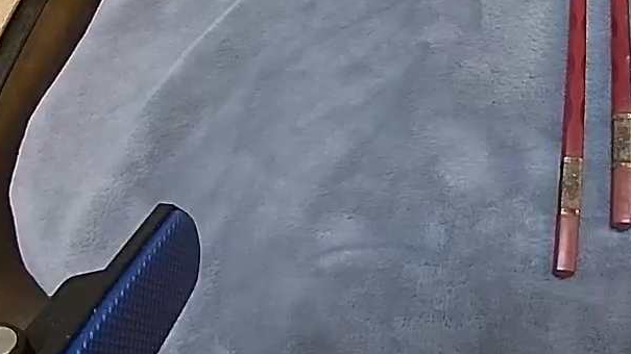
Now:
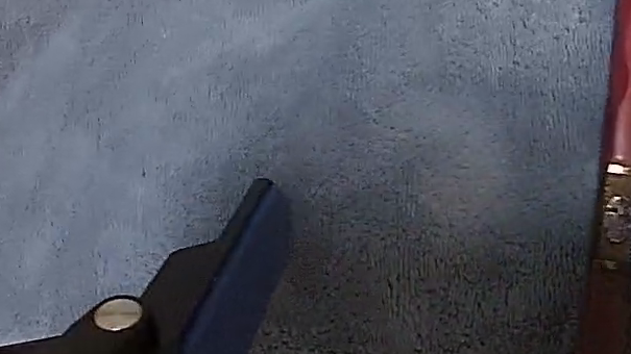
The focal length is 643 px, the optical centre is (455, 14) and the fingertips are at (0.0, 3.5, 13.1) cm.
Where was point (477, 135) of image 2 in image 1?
[472, 139]
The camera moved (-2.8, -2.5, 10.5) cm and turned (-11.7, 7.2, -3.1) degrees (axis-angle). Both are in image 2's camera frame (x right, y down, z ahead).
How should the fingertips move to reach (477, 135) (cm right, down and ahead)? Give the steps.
In image 1: (472, 139)
Lens distortion: small
Without the rotation = (472, 139) rotated by (11.7, -7.2, 3.1) degrees = (388, 5)
Disparity in y = 5 - 135 = -130 px
Pixels from centre = 5 - 14 = -9 px
Depth = (focal length × move down - pixels from centre × move ahead) / disparity = (643 × (-2.5) - (-9) × 10.5) / (-130) = (-1607.5 - (-94.5)) / (-130) = -1513 / (-130) = 11.6 cm
Right of the camera = (x - centre x) × depth / focal length = (477 - 455) × 11.6 / 643 = 0.4 cm
Down from the camera = (y - centre y) × depth / focal length = (135 - 14) × 11.6 / 643 = 2.2 cm
From the fingertips = (right, down, depth) - fingertips = (0.4, 2.2, 11.6) - (0.0, 3.5, 13.1) = (0.4, -1.3, -1.5) cm
Between the fingers? maybe
